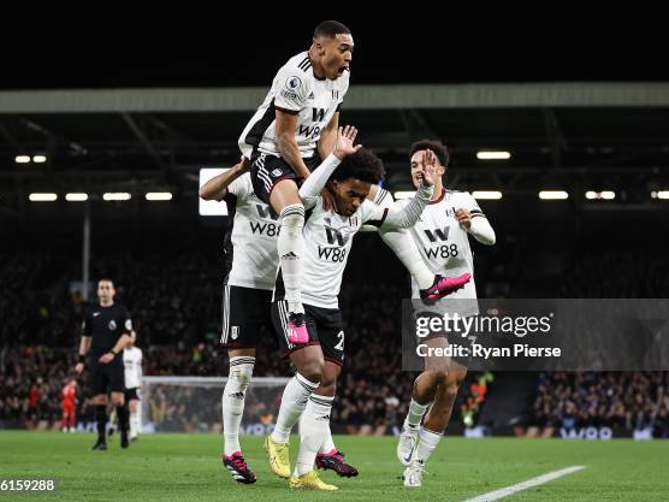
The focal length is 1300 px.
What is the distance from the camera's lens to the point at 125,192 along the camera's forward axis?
1264 inches

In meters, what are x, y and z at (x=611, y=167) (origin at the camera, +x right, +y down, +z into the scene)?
(6.19, -1.85, 28.99)

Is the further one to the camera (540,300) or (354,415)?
(540,300)

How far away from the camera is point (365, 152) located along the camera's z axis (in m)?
8.19

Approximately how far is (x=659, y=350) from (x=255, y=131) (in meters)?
23.4

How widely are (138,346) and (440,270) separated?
2647 cm

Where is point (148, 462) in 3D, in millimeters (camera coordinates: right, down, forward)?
(-1771, 2017, 12377)

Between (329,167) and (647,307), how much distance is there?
26157 millimetres

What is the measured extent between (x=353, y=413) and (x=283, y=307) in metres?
22.8

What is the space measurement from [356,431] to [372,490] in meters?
21.9

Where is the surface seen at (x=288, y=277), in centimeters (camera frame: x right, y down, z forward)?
(-29, 16, 802)

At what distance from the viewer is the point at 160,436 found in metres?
23.8

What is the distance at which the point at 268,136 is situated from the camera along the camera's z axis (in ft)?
28.1

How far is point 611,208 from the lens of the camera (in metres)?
39.4

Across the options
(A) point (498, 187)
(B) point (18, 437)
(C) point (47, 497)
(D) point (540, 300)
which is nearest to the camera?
(C) point (47, 497)

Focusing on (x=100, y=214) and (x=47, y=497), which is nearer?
(x=47, y=497)

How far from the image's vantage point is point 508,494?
819cm

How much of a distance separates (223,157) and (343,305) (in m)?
7.23

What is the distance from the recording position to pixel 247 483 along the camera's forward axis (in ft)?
28.3

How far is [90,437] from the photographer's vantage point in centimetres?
2168

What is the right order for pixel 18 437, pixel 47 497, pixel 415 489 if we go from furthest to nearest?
pixel 18 437 > pixel 415 489 > pixel 47 497

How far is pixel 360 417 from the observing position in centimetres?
3047

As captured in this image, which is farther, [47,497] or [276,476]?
[276,476]
